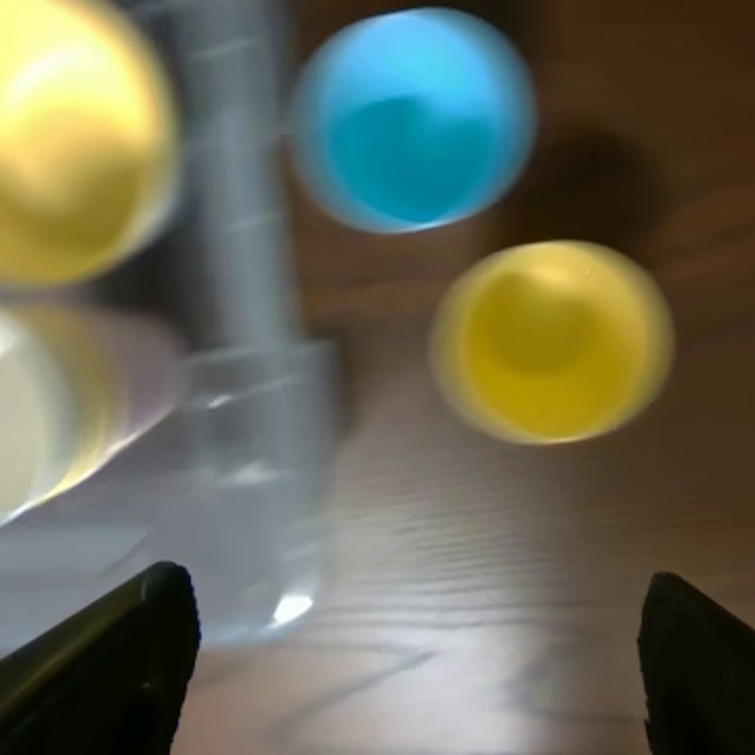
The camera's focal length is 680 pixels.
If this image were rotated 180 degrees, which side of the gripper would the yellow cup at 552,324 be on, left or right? left
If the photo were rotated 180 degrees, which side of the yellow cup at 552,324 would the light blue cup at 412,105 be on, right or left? right
